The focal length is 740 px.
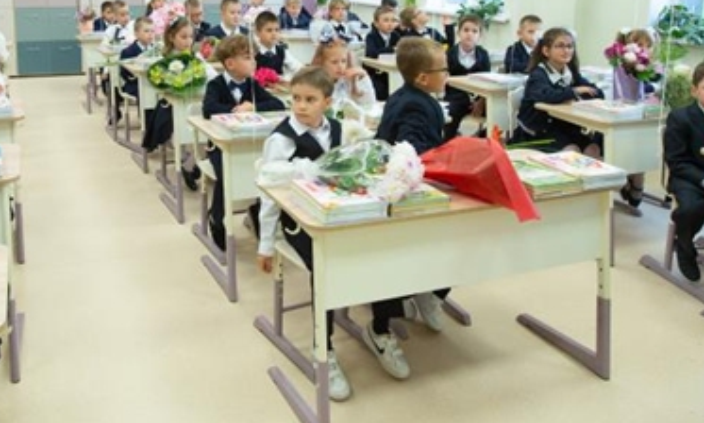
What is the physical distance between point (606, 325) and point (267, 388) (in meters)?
1.26

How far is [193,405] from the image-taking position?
2.58 meters

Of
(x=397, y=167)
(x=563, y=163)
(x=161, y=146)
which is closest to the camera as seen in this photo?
(x=397, y=167)

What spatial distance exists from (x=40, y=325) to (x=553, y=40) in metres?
3.36

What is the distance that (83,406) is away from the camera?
8.29 ft

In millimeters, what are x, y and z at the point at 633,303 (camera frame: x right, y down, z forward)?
(1236, 390, 3560)

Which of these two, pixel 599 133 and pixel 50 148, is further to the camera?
pixel 50 148

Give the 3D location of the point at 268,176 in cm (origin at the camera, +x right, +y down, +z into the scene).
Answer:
(-31, -13, 266)

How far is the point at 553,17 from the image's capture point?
283 inches

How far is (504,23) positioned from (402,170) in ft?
20.1

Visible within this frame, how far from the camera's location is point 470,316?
3.33m

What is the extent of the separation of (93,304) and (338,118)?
1376mm

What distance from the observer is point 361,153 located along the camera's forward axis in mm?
2417

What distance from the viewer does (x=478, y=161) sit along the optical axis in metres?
2.47

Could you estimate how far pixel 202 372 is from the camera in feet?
9.13

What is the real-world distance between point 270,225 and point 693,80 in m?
2.36

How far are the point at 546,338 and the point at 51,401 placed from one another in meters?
1.91

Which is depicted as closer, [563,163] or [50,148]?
[563,163]

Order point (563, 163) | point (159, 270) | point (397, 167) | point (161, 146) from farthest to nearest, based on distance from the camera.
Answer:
point (161, 146) > point (159, 270) > point (563, 163) > point (397, 167)

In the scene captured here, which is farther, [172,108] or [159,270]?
[172,108]

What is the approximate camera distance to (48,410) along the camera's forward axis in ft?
8.16

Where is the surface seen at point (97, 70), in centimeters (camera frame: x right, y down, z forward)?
(-275, -151, 760)

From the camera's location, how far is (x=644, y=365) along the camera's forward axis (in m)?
3.02
